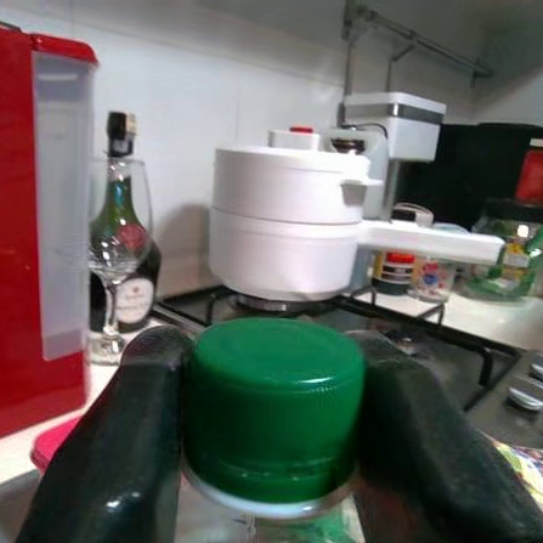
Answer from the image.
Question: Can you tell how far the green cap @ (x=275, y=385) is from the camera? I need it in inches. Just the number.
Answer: 2.7

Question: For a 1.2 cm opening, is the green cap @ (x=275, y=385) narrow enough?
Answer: no

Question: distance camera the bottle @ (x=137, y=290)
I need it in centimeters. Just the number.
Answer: 52.3

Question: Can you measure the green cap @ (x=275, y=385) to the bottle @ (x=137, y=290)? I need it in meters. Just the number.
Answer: 0.464

